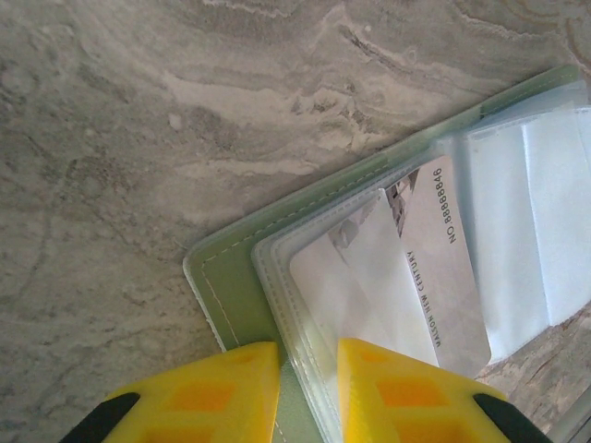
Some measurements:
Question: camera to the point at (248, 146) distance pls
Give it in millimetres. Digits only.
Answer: 79

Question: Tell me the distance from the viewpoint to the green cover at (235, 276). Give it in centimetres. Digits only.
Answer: 8.4

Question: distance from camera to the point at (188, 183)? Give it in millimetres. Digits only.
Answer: 74

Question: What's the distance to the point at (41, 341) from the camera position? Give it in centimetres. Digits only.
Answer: 6.6

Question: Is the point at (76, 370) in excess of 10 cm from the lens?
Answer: no

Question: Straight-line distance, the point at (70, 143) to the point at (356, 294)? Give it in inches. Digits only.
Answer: 2.8

